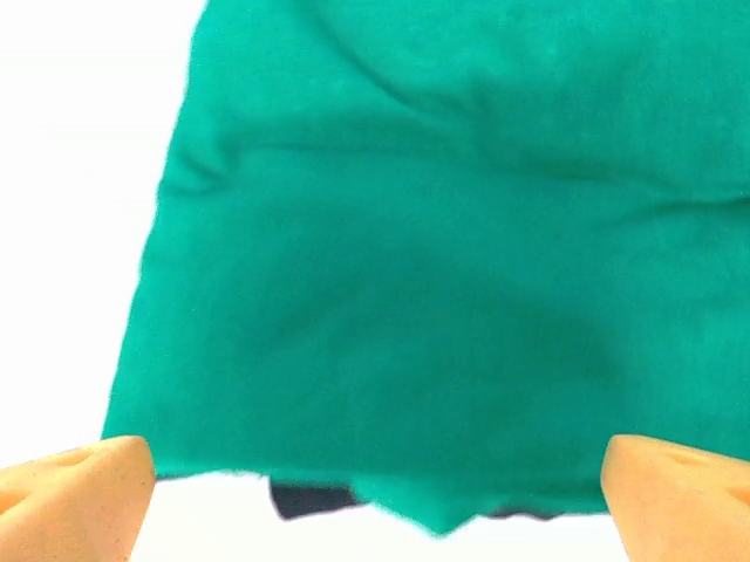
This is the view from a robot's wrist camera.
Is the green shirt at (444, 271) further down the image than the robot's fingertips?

no

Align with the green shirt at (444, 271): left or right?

right

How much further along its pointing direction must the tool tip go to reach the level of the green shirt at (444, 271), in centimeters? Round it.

around 7 centimeters

